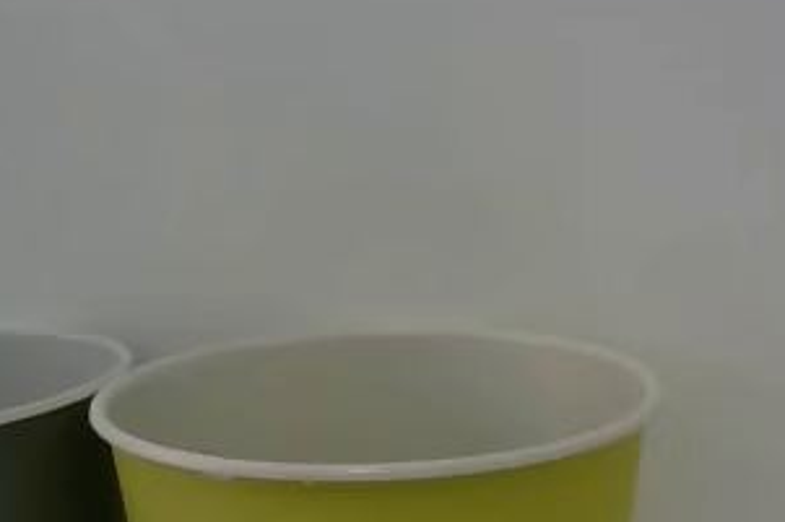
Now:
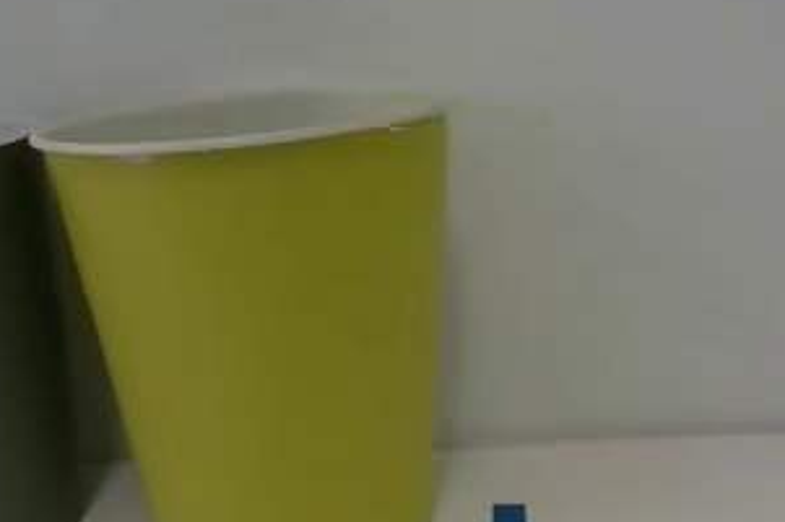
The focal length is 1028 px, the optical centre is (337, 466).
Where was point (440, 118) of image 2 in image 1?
[634, 435]
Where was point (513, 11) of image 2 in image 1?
[726, 267]
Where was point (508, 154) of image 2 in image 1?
[703, 437]
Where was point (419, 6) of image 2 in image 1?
[605, 253]
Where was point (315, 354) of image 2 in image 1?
out of view
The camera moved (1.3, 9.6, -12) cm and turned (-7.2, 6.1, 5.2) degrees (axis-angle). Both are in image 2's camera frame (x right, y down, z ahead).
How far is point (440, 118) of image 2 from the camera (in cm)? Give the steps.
Same point in image 1: (634, 435)
Lens distortion: small
Without the rotation = (634, 435) rotated by (7.2, -6.1, -5.2) degrees = (512, 285)
Parallax in y = 285 - 118 = 167 px
Pixels from centre = 285 - 466 = -181 px
Depth = (focal length * move down - pixels from centre * move ahead) / parallax = (1028 * 9.6 - (-181) * (-12)) / 167 = (9868.8 - 2172) / 167 = 7696.8 / 167 = 46.1 cm
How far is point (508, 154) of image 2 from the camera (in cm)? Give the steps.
Same point in image 1: (703, 437)
Lens distortion: small
Without the rotation = (703, 437) rotated by (7.2, -6.1, -5.2) degrees = (578, 282)
Parallax in y = 282 - 154 = 128 px
Pixels from centre = 282 - 466 = -184 px
Depth = (focal length * move down - pixels from centre * move ahead) / parallax = (1028 * 9.6 - (-184) * (-12)) / 128 = (9868.8 - 2208) / 128 = 7660.8 / 128 = 59.9 cm
